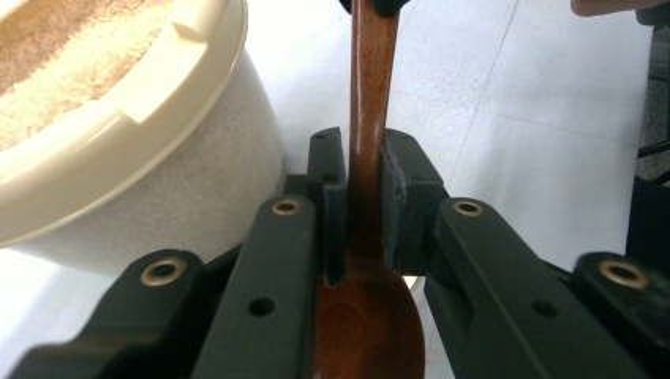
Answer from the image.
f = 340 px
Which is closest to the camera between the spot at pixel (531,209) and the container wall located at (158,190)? container wall located at (158,190)
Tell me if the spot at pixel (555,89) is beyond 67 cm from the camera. no
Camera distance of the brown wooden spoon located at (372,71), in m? 0.10
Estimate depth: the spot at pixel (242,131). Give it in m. 0.19
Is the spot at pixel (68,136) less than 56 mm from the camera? no
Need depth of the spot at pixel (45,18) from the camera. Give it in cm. 20
